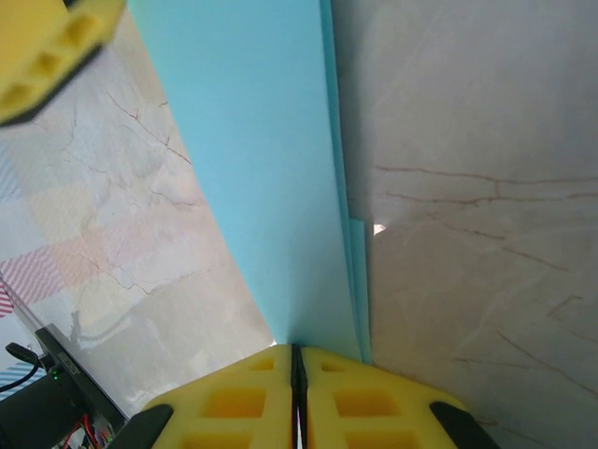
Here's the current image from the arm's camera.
Give the horizontal offset in the image from the fingertips to the folded paper @ x=263, y=168. Answer in mm. Use signs: + is right.

-8

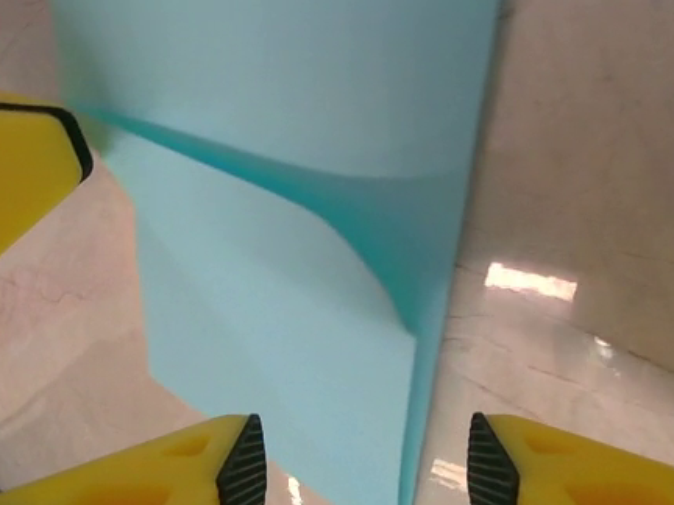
Give the horizontal offset in the image from the fingertips to the paper @ x=286, y=41. Answer in mm. Count right as positive.

-16

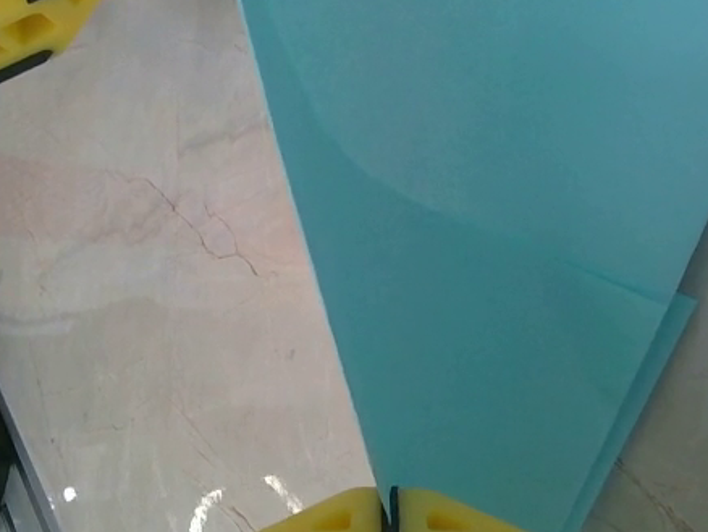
Give the horizontal offset in the image from the fingertips to the paper plane @ x=519, y=186. Answer in mm. Positive means right.

+23

